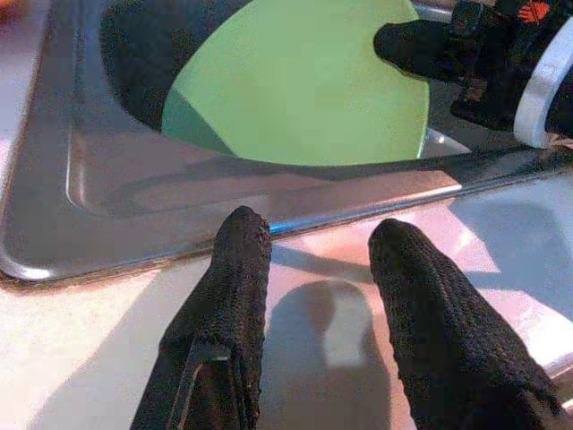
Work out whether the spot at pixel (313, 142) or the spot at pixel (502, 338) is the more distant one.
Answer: the spot at pixel (313, 142)
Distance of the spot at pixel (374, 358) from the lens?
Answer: 4.3in
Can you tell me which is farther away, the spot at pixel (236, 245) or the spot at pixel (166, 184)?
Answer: the spot at pixel (166, 184)
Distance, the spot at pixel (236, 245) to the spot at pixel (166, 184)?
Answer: 3.0in
